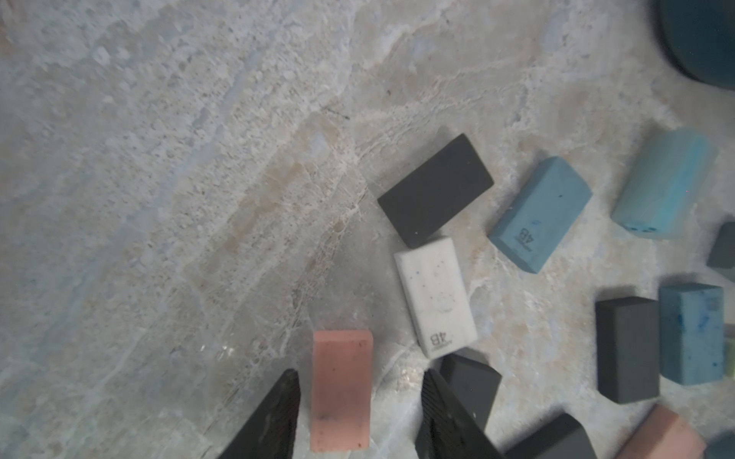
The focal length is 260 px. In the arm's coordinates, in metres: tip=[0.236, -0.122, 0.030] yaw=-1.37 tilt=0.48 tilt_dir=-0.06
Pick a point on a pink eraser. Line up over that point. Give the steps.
Pink eraser: at (342, 390)
Spot straight below the gripper: (360, 368)
Offset right in the image ≈ -0.007 m
Offset up in the image ≈ -0.008 m
Image right, in the arm's axes = (cos(yaw), sin(yaw)) = (cos(-1.37), sin(-1.37)) = (0.199, -0.980)
Image up, in the arm's axes = (-sin(yaw), cos(yaw)) = (0.980, 0.199)
Move = offset right × image right + offset up × image up = -0.007 × (0.199, -0.980) + (-0.008) × (0.980, 0.199) = (-0.009, 0.005) m
New position = tip + move = (0.236, -0.122) + (-0.009, 0.005) = (0.227, -0.117) m
Length of the move = √((-0.009)² + 0.005²) = 0.010 m
Lined up to begin with (within 0.02 m)? 0.010 < 0.02, so yes
